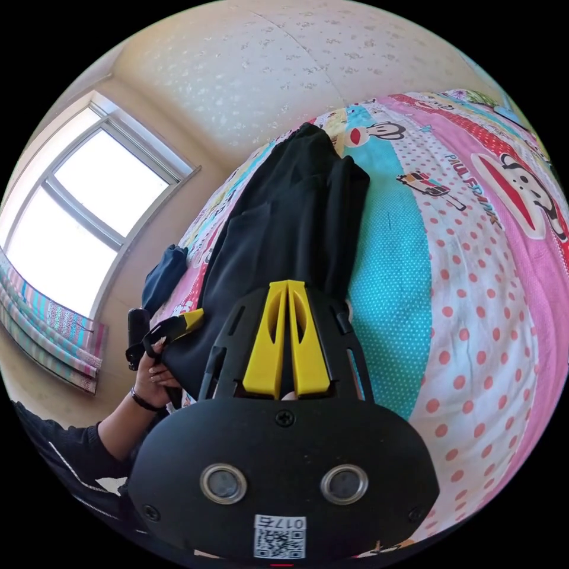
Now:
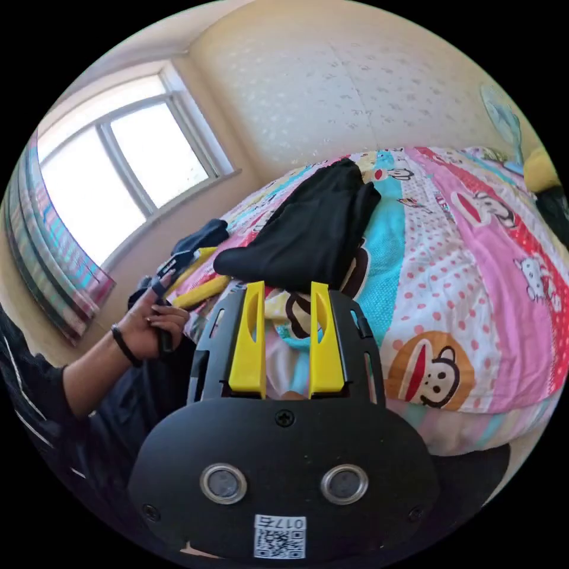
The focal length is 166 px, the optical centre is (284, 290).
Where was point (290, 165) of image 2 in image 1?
[252, 146]
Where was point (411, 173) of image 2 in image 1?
[400, 128]
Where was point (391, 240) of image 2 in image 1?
[404, 320]
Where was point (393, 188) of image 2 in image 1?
[384, 156]
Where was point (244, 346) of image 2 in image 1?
moved
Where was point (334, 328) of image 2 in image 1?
moved
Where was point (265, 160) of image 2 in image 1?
[224, 148]
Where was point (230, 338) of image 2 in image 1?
moved
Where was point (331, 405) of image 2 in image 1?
on the gripper
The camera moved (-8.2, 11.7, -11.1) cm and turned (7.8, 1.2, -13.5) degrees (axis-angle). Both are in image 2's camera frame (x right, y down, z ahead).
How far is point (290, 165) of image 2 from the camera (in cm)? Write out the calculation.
Same point in image 1: (252, 146)
Lens distortion: too large to triangulate
Depth: about 134.5 cm
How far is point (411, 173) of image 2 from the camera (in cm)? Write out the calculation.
Same point in image 1: (400, 128)
Lens distortion: too large to triangulate
Depth: about 37.1 cm
